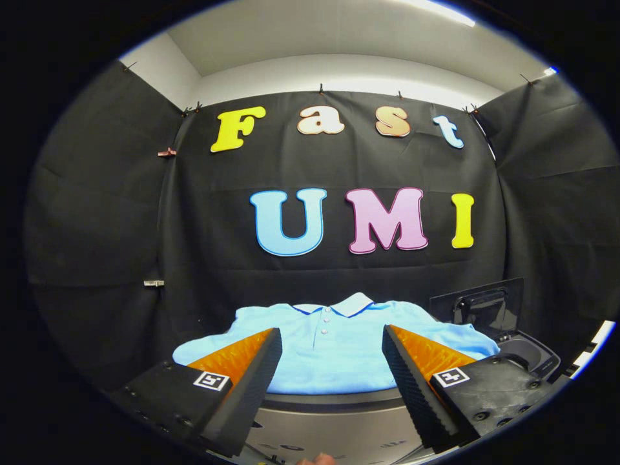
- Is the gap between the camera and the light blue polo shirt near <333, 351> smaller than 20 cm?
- no
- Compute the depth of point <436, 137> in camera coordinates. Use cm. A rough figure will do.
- about 99 cm
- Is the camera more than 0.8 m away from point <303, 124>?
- yes
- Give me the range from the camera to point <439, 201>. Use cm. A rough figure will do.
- about 95 cm
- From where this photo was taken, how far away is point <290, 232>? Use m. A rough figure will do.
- about 1.00 m
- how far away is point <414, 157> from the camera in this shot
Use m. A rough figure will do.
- about 0.99 m
